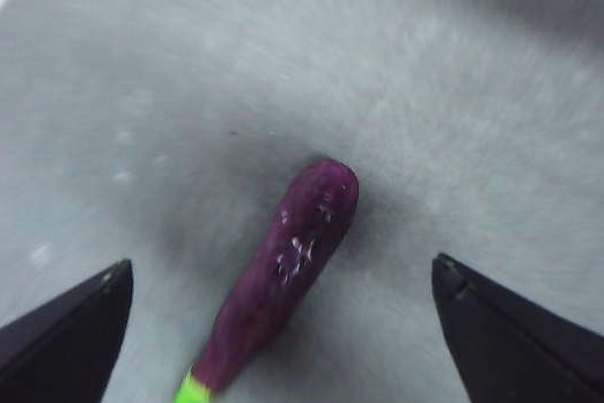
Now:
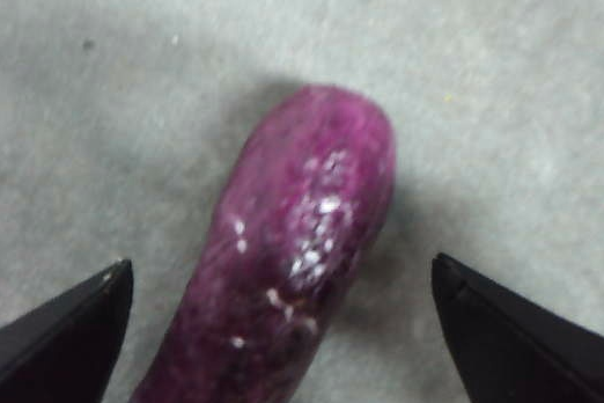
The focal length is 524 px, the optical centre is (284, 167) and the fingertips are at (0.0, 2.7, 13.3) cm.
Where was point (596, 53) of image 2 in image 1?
[463, 153]
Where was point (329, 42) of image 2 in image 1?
[342, 138]
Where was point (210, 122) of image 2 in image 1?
[283, 172]
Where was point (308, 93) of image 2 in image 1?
[323, 162]
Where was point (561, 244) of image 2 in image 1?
[437, 242]
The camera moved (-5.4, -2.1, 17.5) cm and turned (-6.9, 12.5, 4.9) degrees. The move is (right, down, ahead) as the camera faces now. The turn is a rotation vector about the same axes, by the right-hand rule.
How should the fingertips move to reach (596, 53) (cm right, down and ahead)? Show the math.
Match in image 1: (463, 153)
Lens distortion: small
With the camera's turn undone = (463, 153) rotated by (6.9, -12.5, -4.9) degrees = (339, 81)
Disparity in x = 339 - 596 = -257 px
Pixels from centre = 339 - 284 = 55 px
Depth = (focal length * move right - pixels from centre * move ahead) / disparity = (524 * (-5.4) - 55 * 17.5) / (-257) = (-2829.6 - 962.5) / (-257) = -3792.1 / (-257) = 14.8 cm
Right of the camera = (x - centre x) * depth / focal length = (596 - 284) * 14.8 / 524 = 8.8 cm
Down from the camera = (y - centre y) * depth / focal length = (53 - 167) * 14.8 / 524 = -3.2 cm
From the fingertips = (right, down, depth) - fingertips = (8.8, -3.2, 14.8) - (0.0, 2.7, 13.3) = (8.8, -5.9, 1.5) cm
Would the fingertips close on that exact spot? no
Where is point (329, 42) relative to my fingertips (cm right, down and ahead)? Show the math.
Match in image 1: (342, 138)
Lens distortion: small
With the camera's turn undone = (342, 138) rotated by (6.9, -12.5, -4.9) degrees = (222, 74)
Disparity in x = 222 - 329 = -107 px
Pixels from centre = 222 - 284 = -62 px
Depth = (focal length * move right - pixels from centre * move ahead) / disparity = (524 * (-5.4) - (-62) * 17.5) / (-107) = (-2829.6 - (-1085)) / (-107) = -1744.6 / (-107) = 16.3 cm
Right of the camera = (x - centre x) * depth / focal length = (329 - 284) * 16.3 / 524 = 1.4 cm
Down from the camera = (y - centre y) * depth / focal length = (42 - 167) * 16.3 / 524 = -3.9 cm
From the fingertips = (right, down, depth) - fingertips = (1.4, -3.9, 16.3) - (0.0, 2.7, 13.3) = (1.4, -6.6, 3.0) cm
Would the fingertips close on that exact spot? no
